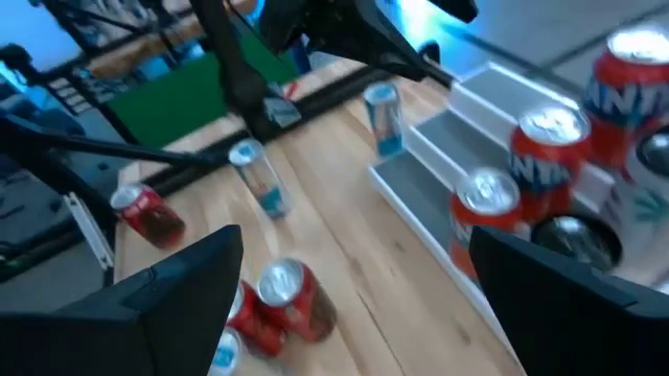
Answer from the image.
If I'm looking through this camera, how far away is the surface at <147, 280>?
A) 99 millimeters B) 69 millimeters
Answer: B
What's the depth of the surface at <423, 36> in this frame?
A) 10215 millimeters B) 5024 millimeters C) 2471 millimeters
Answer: C
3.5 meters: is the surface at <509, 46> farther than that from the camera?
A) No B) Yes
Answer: A
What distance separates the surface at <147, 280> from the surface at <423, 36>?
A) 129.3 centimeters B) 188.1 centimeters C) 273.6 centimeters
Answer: C
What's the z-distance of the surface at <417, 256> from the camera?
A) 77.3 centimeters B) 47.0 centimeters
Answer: B
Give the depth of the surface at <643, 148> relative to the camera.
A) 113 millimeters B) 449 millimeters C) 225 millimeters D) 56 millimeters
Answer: C
